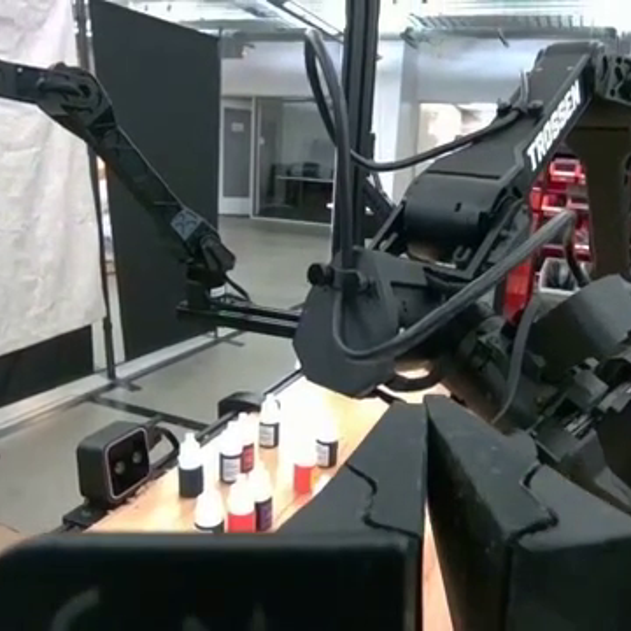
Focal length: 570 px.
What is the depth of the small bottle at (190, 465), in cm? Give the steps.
Physical size ≈ 4.9 cm
Edges: (189, 433), (192, 496)
Size in the image = sqrt((192 - 189)^2 + (496 - 433)^2) = 63 px
Depth = focal length * physical size / size in the image = 570 * 4.9 / 63 = 44.3 cm
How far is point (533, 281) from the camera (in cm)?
243.7
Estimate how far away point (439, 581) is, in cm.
36.6
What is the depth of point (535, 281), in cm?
242.7
